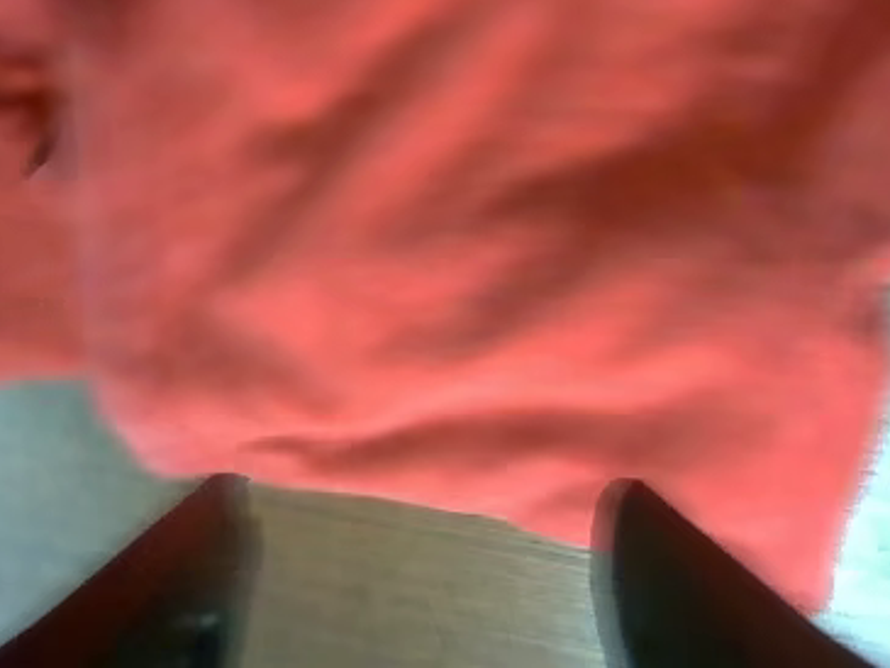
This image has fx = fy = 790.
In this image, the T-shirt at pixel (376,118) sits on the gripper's left.
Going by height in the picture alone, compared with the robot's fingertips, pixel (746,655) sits lower.
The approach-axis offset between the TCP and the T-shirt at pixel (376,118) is 9.4cm.
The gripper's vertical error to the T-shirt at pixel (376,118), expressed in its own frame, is 2.1cm up.
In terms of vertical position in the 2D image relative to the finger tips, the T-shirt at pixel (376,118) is further up.
